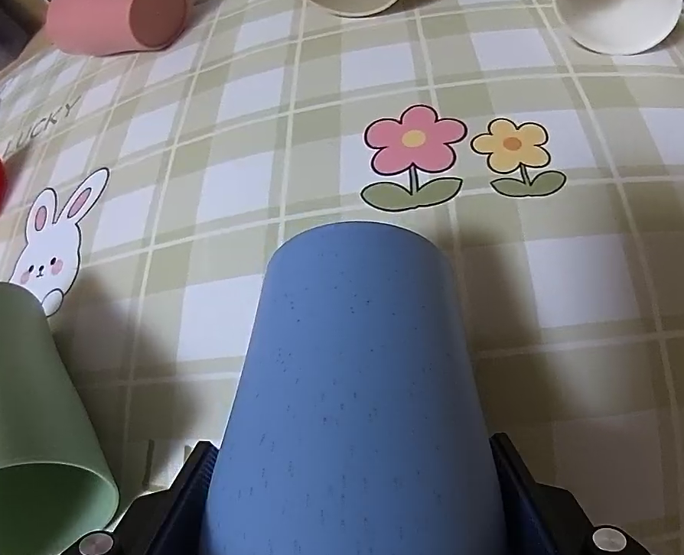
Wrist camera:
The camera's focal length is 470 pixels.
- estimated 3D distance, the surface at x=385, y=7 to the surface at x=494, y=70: 7.6cm
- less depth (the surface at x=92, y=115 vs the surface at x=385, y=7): The surface at x=385, y=7
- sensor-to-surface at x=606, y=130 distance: 16.4cm
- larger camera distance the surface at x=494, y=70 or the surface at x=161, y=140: The surface at x=161, y=140
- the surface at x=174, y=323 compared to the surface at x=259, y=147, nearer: The surface at x=174, y=323
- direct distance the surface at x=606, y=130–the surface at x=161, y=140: 21.6cm
